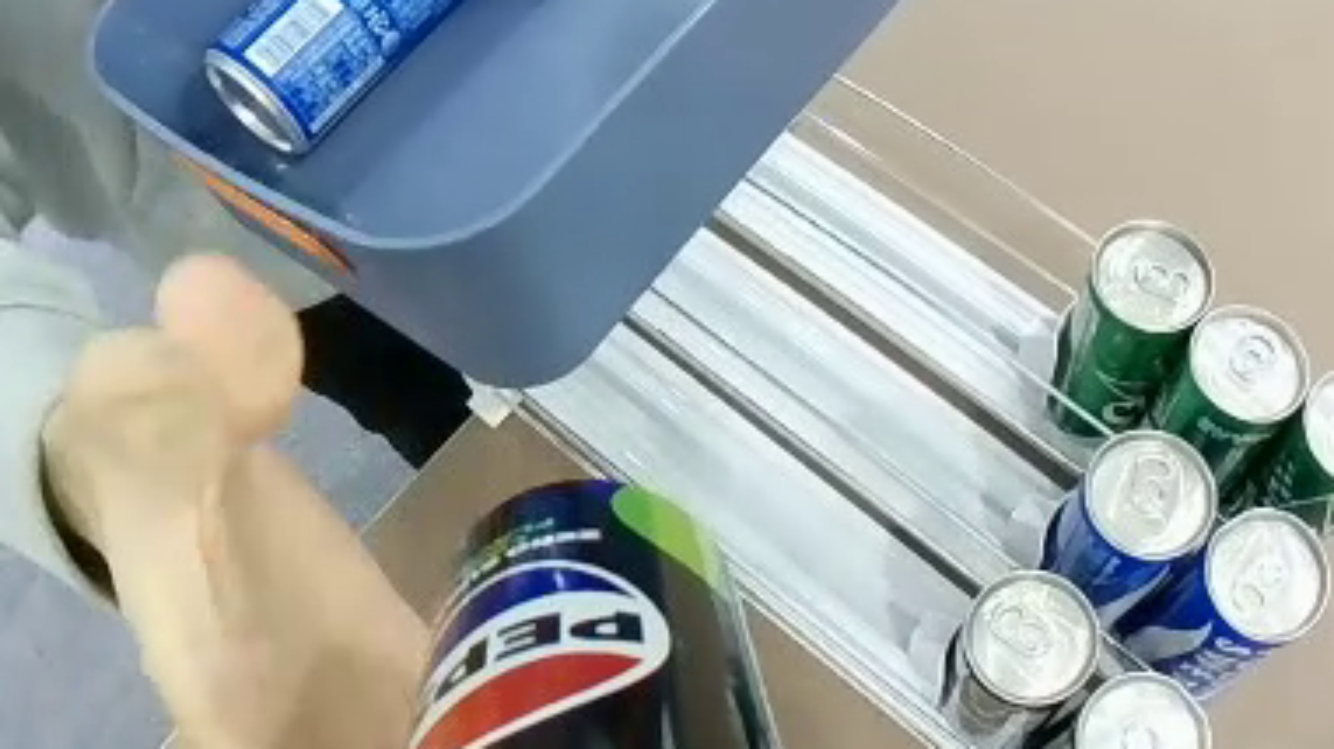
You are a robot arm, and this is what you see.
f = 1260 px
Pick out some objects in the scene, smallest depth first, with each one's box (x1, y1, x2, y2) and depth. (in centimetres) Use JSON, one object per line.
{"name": "blue soda can", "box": [1124, 508, 1330, 696], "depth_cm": 42.3}
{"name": "blue soda can", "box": [1040, 430, 1218, 623], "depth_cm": 44.3}
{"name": "green soda can", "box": [1152, 304, 1309, 494], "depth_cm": 45.5}
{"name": "green soda can", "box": [1050, 220, 1211, 438], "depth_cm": 47.9}

